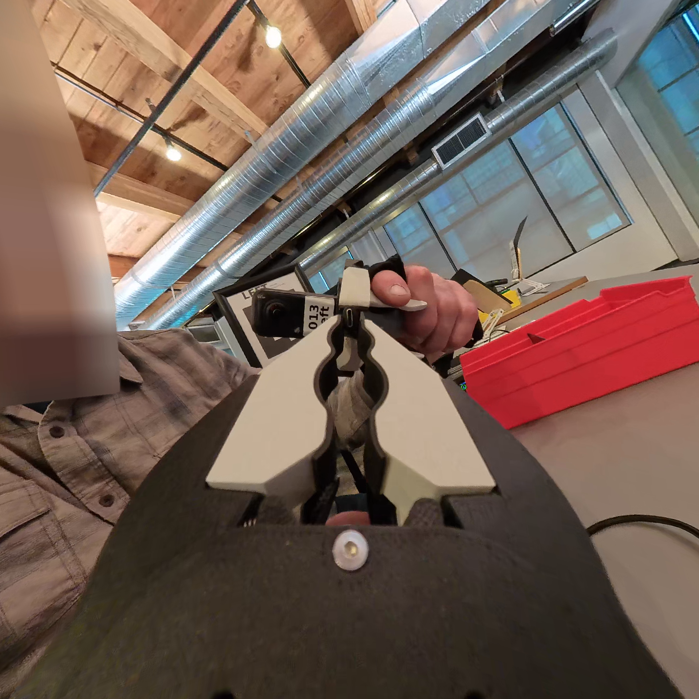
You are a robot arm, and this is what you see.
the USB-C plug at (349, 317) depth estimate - 0.15 meters.
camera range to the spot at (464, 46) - 2.65 meters.
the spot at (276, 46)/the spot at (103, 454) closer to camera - The spot at (103, 454).
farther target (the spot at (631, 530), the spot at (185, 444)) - The spot at (631, 530).
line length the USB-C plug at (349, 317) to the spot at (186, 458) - 0.10 meters.
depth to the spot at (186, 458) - 0.07 meters.
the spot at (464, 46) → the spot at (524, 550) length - 3.93 meters.
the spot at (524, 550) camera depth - 0.05 meters.
